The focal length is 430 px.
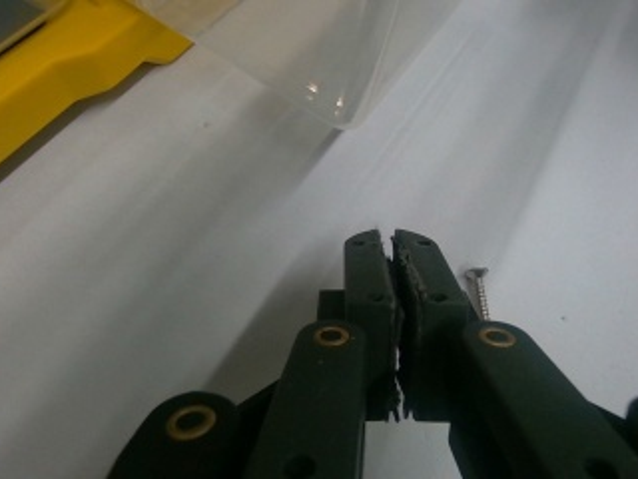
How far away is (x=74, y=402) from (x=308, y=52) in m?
0.133

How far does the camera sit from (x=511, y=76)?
170 millimetres

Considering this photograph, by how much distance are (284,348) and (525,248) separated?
0.083 meters

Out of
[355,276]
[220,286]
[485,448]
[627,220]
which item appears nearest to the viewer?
[485,448]

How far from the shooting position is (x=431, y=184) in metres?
0.144

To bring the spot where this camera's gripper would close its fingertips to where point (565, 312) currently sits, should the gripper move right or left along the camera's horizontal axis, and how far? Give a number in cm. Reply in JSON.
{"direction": "right", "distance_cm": 5.8}

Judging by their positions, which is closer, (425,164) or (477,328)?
(477,328)

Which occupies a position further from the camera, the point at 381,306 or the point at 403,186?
the point at 403,186

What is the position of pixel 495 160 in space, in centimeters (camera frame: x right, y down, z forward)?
(6.3, -2.8, 15.1)

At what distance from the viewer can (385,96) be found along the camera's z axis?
15.9cm

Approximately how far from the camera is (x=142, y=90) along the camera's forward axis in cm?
14.9

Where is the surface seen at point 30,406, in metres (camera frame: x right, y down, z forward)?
(-0.068, 0.039, 0.106)

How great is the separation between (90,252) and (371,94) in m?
0.105

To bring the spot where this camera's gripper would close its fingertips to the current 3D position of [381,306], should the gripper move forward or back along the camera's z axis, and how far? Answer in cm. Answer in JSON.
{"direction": "back", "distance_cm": 3.7}

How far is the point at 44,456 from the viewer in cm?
10.2

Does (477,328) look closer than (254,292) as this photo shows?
Yes

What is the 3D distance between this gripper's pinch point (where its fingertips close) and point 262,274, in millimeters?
36

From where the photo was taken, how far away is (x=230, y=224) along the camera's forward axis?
131 mm

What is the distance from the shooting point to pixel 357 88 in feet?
0.519

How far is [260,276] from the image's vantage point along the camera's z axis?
125 millimetres

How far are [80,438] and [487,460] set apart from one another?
9.3 cm

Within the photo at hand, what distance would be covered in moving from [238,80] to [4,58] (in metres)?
0.066

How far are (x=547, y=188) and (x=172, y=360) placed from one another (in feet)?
0.434

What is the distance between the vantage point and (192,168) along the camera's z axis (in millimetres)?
138

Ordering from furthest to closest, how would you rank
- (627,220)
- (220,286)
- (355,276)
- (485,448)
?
(627,220), (220,286), (355,276), (485,448)

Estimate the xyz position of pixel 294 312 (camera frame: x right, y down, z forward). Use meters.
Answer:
(-0.007, 0.020, 0.121)

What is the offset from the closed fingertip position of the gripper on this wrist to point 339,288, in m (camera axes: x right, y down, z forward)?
(-0.011, 0.007, 0.013)
